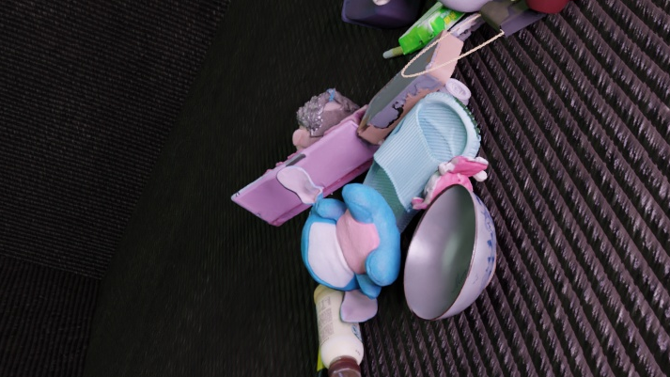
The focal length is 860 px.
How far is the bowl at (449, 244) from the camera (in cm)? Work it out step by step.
Edges: (472, 190), (419, 317)
Physical span ≈ 14.7 cm
Apparent span = √((472 - 419)² + (317 - 190)²) = 138 px
Depth = focal length × physical span / apparent span = 860 × 14.7 / 138 = 91.6 cm
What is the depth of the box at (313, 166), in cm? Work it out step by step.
Edges: (231, 198), (366, 108)
Physical span ≈ 24.1 cm
Apparent span = √((366 - 231)² + (198 - 108)²) = 162 px
Depth = focal length × physical span / apparent span = 860 × 24.1 / 162 = 127.9 cm
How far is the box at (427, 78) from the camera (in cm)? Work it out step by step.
Edges: (361, 138), (482, 21)
Physical span ≈ 22.6 cm
Apparent span = √((482 - 361)² + (138 - 21)²) = 168 px
Depth = focal length × physical span / apparent span = 860 × 22.6 / 168 = 115.7 cm
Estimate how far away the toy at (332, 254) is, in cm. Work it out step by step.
Edges: (297, 166), (342, 320)
Physical span ≈ 20.4 cm
Apparent span = √((342 - 297)² + (320 - 166)²) = 160 px
Depth = focal length × physical span / apparent span = 860 × 20.4 / 160 = 109.7 cm
